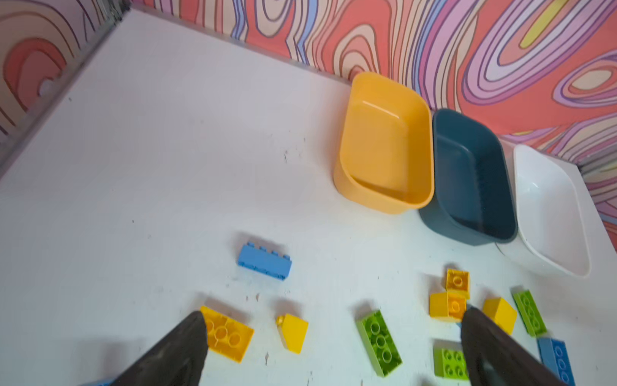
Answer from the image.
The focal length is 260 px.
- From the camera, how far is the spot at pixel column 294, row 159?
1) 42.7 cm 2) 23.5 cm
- 1
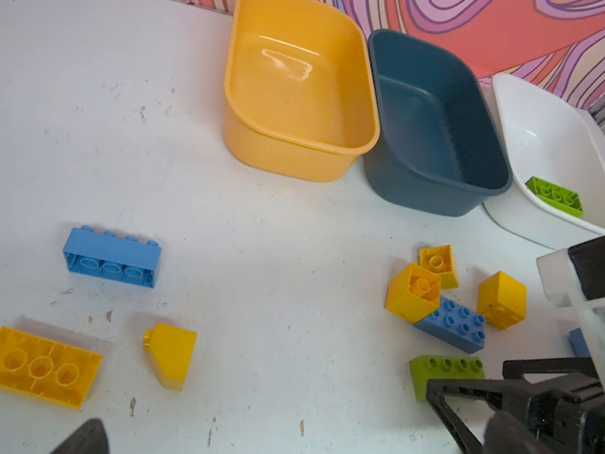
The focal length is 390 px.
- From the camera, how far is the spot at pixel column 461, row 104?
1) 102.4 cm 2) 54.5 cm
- 2
